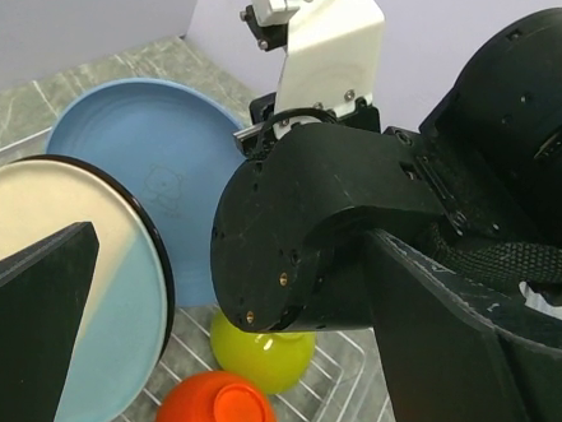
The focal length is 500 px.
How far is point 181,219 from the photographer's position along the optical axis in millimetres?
404

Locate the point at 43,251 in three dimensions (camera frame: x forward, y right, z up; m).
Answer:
(0.113, -0.055, -0.010)

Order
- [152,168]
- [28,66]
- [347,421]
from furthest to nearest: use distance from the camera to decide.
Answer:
[28,66] > [347,421] > [152,168]

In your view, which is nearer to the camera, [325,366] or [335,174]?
[335,174]

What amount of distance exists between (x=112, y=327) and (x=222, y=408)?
11.6 centimetres

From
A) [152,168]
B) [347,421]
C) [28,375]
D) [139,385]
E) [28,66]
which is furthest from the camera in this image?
[28,66]

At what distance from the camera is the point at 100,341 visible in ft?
1.193

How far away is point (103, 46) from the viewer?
2.482 feet

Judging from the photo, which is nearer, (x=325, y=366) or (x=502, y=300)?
(x=502, y=300)

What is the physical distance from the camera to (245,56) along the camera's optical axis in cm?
91.0

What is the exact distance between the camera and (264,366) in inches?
18.71

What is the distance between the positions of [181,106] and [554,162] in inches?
10.77

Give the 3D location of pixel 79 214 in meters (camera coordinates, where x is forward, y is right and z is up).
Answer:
(0.357, -0.148, -0.003)

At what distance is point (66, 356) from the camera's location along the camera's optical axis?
5.02 inches

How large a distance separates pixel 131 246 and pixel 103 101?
11.3cm

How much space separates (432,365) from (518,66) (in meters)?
0.112

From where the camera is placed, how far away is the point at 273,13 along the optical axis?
0.212 m

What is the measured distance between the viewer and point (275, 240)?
153mm

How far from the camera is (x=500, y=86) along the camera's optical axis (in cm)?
16.8

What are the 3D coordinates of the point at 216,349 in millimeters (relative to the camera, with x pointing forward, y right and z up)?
(498, -65, -136)

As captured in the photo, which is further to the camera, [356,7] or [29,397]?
[356,7]

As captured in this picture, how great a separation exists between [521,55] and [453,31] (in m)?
0.626

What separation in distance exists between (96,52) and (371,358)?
1.955ft
